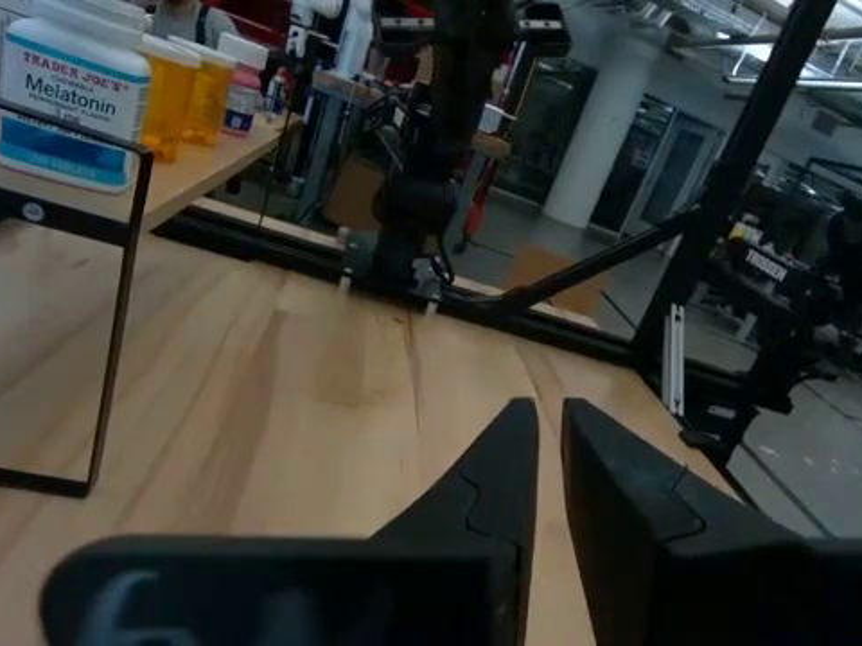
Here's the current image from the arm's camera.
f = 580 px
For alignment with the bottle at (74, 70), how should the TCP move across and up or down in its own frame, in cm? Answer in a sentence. In the end effector's frame, pointing the fingers straight at the bottle at (74, 70) calls for a shift of 19.4cm left and 7.5cm up.
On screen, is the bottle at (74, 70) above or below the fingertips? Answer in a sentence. In the image, the bottle at (74, 70) is above the fingertips.
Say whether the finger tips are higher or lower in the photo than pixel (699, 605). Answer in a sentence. In the photo, the finger tips appear higher than pixel (699, 605).
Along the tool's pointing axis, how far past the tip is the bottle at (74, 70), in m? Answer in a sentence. In the pointing direction, the distance still to close between the jaws and the bottle at (74, 70) is 0.171m.
